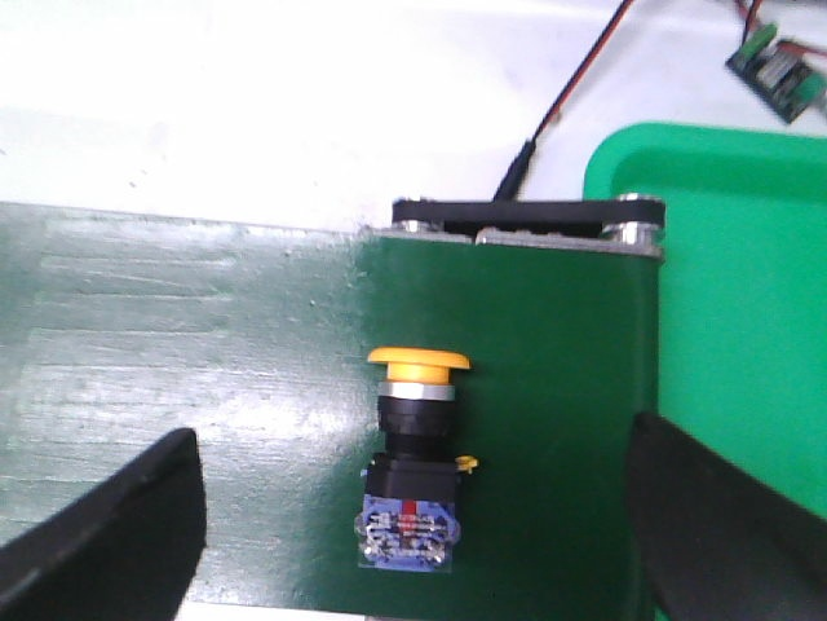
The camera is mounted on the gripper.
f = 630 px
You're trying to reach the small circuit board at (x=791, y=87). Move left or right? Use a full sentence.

From the hand's current position, the small circuit board at (x=791, y=87) is to the right.

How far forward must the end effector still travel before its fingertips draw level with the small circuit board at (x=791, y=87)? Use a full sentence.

The approach-axis offset between the TCP and the small circuit board at (x=791, y=87) is 26.9 cm.

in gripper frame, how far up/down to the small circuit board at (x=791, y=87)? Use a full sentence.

For the arm to point straight at the small circuit board at (x=791, y=87), its up/down shift in the gripper frame is 5.4 cm up.

